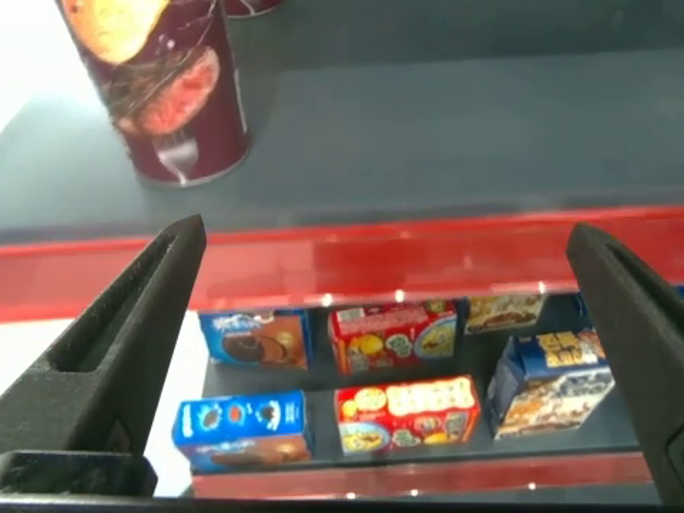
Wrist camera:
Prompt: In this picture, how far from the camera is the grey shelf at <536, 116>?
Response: 0.263 metres

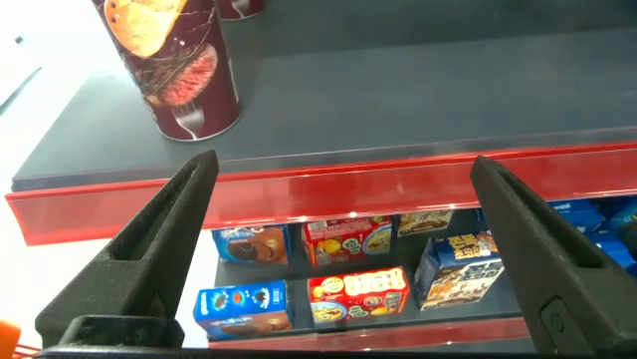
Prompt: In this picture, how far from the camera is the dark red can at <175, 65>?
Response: 0.193 metres

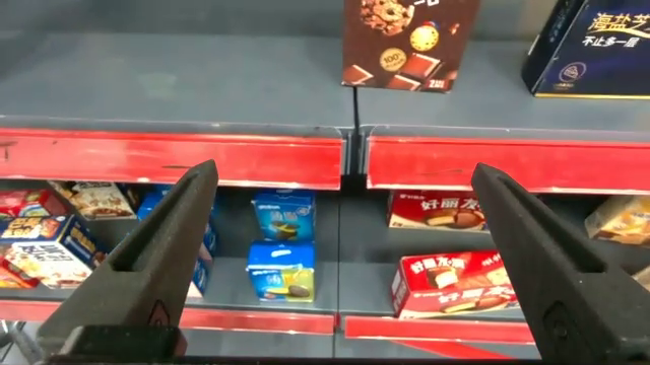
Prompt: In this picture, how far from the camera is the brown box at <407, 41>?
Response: 0.247 metres

